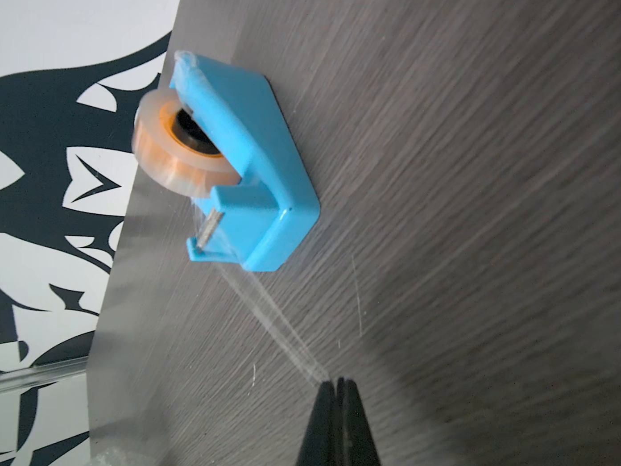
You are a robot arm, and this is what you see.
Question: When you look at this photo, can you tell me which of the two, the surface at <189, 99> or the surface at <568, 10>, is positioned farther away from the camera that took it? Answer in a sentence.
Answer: Measured from the camera, the farther of the surface at <189, 99> and the surface at <568, 10> is the surface at <189, 99>.

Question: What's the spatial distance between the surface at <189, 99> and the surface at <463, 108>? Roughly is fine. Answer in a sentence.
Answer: As the crow flies, the surface at <189, 99> to the surface at <463, 108> is 0.12m.

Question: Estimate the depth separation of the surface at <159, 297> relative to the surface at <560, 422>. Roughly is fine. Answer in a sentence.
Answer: The depth of the surface at <159, 297> exceeds that of the surface at <560, 422> by 0.27m.

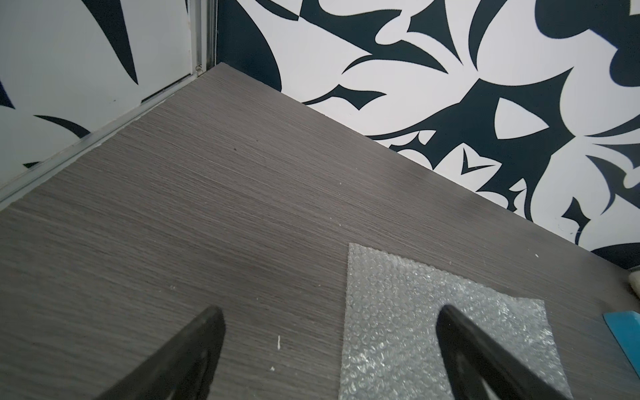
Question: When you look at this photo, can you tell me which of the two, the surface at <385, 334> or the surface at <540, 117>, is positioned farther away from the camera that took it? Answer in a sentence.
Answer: Measured from the camera, the farther of the surface at <385, 334> and the surface at <540, 117> is the surface at <540, 117>.

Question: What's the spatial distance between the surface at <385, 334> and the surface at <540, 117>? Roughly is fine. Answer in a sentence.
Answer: As the crow flies, the surface at <385, 334> to the surface at <540, 117> is 0.49m.

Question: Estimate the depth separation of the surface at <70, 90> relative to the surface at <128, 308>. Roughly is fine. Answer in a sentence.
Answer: The depth of the surface at <70, 90> exceeds that of the surface at <128, 308> by 0.09m.

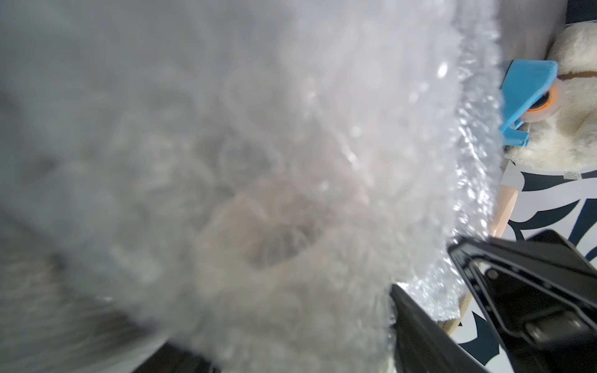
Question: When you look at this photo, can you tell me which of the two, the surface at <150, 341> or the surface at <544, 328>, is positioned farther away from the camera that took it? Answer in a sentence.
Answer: Measured from the camera, the farther of the surface at <150, 341> and the surface at <544, 328> is the surface at <544, 328>.

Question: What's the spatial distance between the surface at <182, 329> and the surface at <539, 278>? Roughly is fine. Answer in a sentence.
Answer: As the crow flies, the surface at <182, 329> to the surface at <539, 278> is 0.18m.

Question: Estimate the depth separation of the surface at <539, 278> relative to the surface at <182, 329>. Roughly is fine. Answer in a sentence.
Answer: The depth of the surface at <539, 278> exceeds that of the surface at <182, 329> by 0.04m.

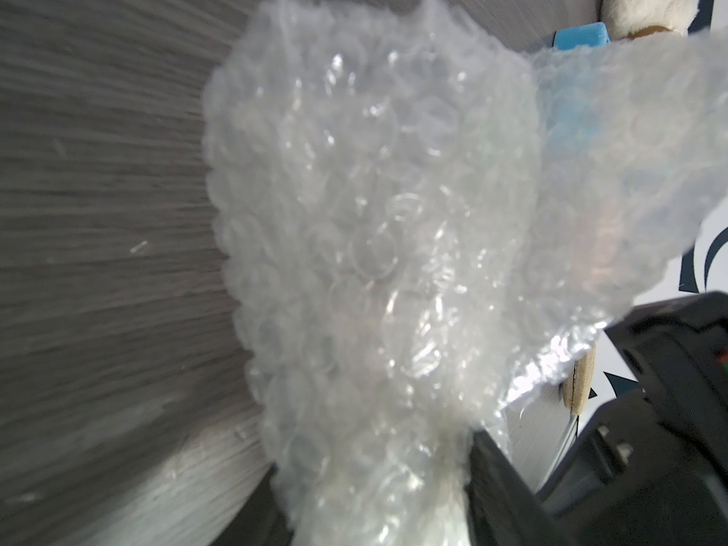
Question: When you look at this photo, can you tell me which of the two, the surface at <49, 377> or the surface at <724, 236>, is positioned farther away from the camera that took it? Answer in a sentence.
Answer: Measured from the camera, the farther of the surface at <49, 377> and the surface at <724, 236> is the surface at <724, 236>.

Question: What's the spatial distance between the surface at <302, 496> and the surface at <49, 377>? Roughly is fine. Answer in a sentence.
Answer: As the crow flies, the surface at <302, 496> to the surface at <49, 377> is 0.06m.

